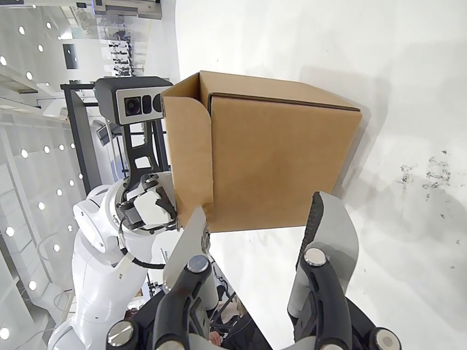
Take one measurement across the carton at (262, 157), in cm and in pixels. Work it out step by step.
True span: about 10.0 cm
Opposite edges: (168, 147), (343, 167)
Apparent span = sqrt((343 - 168)^2 + (167 - 147)^2) = 176 px
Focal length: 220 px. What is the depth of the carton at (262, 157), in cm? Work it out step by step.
Distance from the camera = focal length * true span / apparent span = 220 * 10.0 / 176 = 12.5 cm
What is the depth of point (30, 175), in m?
4.103
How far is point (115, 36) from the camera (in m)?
3.469
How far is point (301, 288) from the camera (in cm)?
8.5
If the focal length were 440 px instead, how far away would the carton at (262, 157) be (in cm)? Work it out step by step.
Distance from the camera = focal length * true span / apparent span = 440 * 10.0 / 176 = 25.0 cm
